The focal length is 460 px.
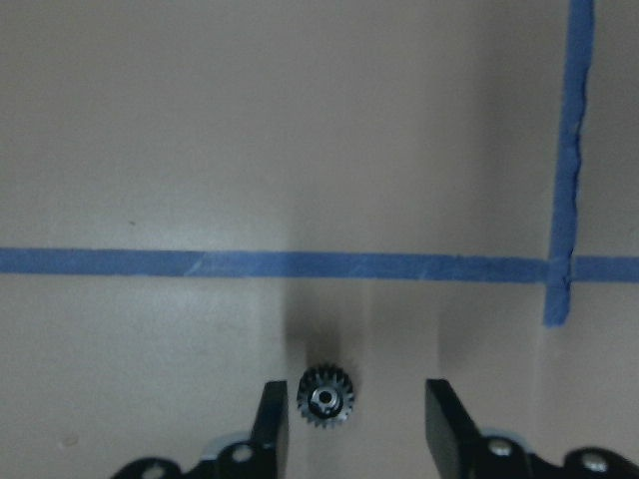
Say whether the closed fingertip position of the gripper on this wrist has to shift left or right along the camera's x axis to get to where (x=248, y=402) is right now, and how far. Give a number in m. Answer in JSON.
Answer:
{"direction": "left", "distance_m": 0.041}

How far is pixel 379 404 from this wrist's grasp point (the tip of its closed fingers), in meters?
0.028

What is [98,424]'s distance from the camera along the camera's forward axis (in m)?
0.187

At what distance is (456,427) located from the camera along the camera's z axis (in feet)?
0.403

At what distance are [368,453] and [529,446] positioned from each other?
64 mm

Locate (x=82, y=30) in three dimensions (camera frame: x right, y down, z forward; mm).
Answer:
(-88, -77, 170)

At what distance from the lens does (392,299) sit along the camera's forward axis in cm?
18.0

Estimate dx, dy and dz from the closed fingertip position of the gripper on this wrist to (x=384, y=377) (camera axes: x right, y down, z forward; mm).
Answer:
(13, -3, 23)

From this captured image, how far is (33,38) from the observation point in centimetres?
17.1

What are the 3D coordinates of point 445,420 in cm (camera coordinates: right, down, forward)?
(3.4, 5.0, 12.8)

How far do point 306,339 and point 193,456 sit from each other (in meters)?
0.067

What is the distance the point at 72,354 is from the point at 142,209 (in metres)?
0.066

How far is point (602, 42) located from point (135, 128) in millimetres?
175

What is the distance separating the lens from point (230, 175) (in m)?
0.175

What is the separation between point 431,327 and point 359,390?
0.038 meters

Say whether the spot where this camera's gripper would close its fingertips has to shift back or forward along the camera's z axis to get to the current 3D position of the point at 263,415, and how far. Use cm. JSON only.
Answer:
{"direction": "back", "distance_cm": 2.8}

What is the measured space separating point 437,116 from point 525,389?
4.42 inches

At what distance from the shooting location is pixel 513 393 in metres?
0.184

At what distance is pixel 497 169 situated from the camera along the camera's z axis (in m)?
0.174

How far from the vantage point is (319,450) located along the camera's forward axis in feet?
0.614

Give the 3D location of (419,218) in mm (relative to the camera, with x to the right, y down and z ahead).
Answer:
(37, -8, 176)

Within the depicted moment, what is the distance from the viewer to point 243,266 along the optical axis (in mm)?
179
